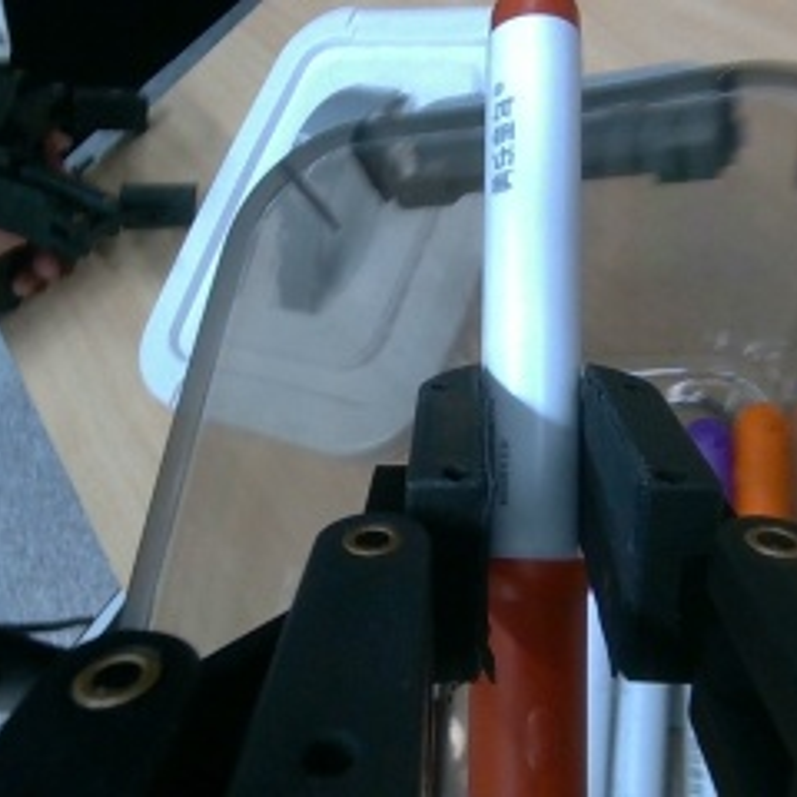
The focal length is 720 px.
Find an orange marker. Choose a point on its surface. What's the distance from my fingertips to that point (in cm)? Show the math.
Where the fingertips would meet: pixel (517, 439), depth ≈ 11.2 cm
Orange marker: pixel (762, 489), depth ≈ 23.2 cm
Forward = object depth - fingertip depth = 23.2 - 11.2 = 12.0 cm
Right of the fingertips ≈ 8.8 cm
Down from the fingertips ≈ 2.3 cm
Total distance = sqrt(forward^2 + right^2 + down^2) = sqrt(12.0^2 + 8.8^2 + 2.3^2) = 15.1 cm
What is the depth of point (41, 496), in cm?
122.0
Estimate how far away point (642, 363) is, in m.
0.280
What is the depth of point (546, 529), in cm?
9.5
